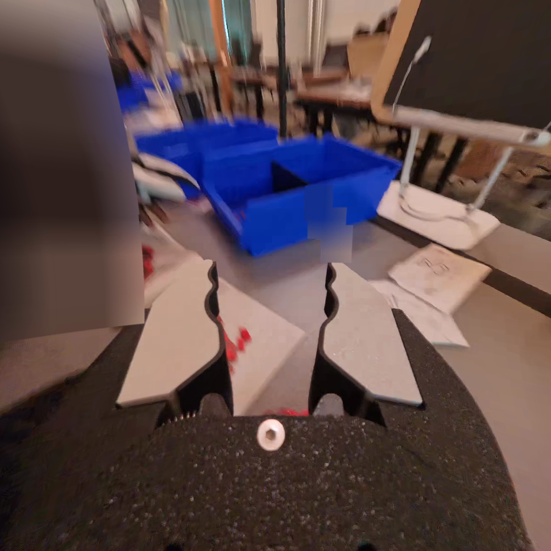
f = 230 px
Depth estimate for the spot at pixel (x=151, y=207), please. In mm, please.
The spot at pixel (x=151, y=207) sits about 321mm away.
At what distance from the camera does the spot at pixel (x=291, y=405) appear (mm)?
220mm or so.
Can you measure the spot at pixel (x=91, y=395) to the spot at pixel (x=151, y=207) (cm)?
I'd say 31.5cm.
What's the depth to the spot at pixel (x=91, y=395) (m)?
0.061m or so.
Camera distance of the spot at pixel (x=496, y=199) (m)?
Depth: 1.903m.
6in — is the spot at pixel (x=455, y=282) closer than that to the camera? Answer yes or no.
No.
